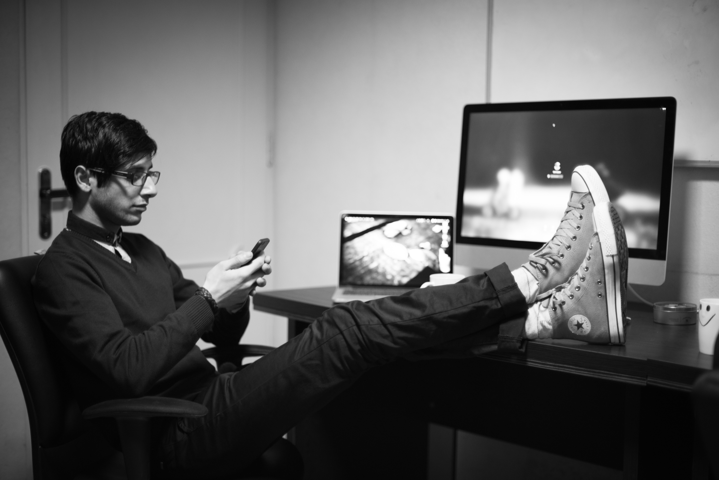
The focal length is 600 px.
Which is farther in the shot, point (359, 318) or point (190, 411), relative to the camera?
point (359, 318)

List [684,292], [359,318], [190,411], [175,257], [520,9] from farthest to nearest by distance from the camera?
[175,257], [520,9], [684,292], [359,318], [190,411]

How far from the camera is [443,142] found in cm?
223

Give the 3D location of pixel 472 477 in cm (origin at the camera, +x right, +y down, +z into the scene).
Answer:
(40, 85, 214)

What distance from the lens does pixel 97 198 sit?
1368 mm

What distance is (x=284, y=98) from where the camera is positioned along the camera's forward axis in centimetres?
278

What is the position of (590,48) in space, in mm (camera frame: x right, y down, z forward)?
(710, -590, 1840)

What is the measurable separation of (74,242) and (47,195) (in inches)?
33.1

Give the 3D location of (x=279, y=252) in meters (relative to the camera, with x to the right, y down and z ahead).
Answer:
(-0.38, 0.06, 2.85)

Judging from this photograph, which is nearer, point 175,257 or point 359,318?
point 359,318

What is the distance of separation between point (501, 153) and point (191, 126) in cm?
138

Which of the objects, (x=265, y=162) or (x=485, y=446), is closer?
(x=485, y=446)

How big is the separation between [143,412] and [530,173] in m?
1.17

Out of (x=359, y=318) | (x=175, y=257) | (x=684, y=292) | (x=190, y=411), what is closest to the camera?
(x=190, y=411)

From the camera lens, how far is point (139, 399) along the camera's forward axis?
3.60ft

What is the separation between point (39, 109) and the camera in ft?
6.63

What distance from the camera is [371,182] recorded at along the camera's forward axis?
248 cm

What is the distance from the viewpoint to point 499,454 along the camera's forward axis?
81.4 inches

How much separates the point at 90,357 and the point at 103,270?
24cm

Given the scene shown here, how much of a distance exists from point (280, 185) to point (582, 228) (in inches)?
70.3

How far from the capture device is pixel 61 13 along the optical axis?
206cm

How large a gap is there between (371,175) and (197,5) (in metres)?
1.03

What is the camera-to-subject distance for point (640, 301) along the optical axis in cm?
172
